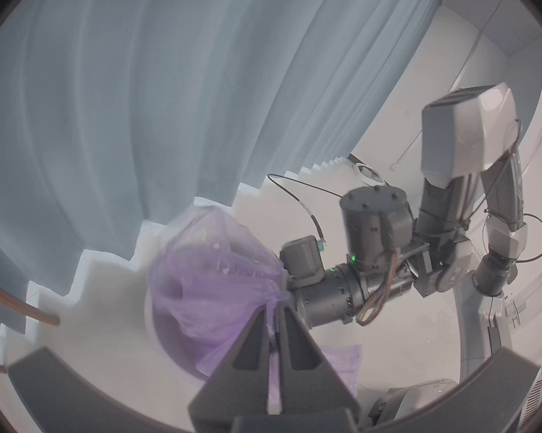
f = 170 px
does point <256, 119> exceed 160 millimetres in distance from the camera Yes.
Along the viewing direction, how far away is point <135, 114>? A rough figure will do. 213 millimetres.
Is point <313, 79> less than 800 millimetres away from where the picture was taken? Yes.
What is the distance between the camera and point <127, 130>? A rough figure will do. 225 millimetres.
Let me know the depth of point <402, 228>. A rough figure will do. 116 millimetres.
